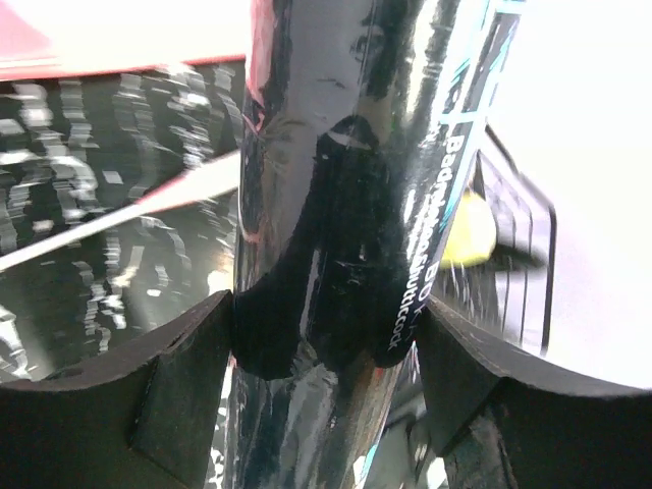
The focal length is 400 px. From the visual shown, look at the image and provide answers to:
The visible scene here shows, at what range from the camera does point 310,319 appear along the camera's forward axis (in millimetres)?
109

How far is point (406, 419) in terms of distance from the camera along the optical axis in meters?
0.533

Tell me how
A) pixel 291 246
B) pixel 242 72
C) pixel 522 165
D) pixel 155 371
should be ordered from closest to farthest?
1. pixel 155 371
2. pixel 291 246
3. pixel 242 72
4. pixel 522 165

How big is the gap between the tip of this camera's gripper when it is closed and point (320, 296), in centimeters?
4.4

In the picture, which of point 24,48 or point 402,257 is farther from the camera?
point 24,48

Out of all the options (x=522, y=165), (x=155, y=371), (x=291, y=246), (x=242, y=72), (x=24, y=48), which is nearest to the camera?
(x=155, y=371)

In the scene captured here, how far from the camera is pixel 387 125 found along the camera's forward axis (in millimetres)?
86

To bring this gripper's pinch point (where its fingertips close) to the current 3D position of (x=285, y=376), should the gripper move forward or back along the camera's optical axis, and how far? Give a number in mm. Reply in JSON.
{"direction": "back", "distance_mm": 30}

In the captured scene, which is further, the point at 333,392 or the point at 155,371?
the point at 333,392

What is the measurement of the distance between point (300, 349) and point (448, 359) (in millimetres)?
41

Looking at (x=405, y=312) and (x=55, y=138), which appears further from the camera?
(x=55, y=138)

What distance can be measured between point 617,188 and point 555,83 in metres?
0.216

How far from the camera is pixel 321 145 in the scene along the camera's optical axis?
89 millimetres

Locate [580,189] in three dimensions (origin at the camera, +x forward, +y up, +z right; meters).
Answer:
(0.701, 0.104, 0.450)

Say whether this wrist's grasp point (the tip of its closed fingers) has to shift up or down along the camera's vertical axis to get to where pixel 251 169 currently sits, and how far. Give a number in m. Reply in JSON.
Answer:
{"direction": "up", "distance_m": 0.040}

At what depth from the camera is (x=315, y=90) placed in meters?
0.085

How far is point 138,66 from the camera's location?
0.318m

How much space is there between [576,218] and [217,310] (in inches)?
30.18

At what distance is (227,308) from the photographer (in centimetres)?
12.9

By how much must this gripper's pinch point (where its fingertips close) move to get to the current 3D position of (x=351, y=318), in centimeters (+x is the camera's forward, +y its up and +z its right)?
(-4.1, 0.0, 0.9)

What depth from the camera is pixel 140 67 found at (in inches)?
12.65

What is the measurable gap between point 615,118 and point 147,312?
0.755 metres

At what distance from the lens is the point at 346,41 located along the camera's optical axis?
0.079 metres

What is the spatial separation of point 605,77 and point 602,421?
80.2 cm

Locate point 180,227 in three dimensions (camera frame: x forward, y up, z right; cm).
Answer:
(34.0, 1.8, -12.6)

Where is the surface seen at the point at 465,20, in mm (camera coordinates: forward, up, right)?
(78, 45, 27)

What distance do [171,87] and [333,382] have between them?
318mm
